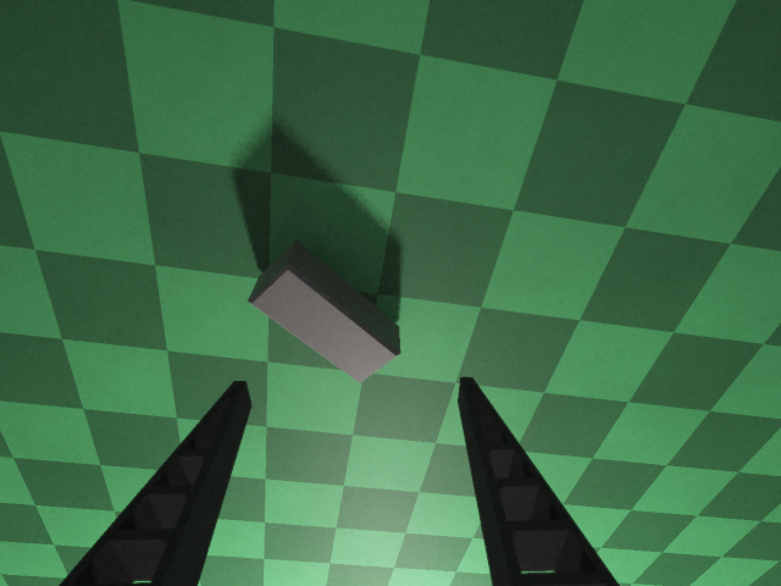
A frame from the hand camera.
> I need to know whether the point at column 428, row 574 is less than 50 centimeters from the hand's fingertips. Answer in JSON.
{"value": true}
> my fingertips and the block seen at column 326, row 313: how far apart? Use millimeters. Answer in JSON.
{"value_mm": 37}
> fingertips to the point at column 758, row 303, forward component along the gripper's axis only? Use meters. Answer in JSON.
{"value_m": 0.054}
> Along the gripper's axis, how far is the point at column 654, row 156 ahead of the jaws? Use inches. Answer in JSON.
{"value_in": 2.1}
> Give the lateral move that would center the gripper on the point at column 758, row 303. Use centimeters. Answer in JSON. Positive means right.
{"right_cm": 17.7}
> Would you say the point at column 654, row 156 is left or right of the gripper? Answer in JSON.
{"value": "right"}
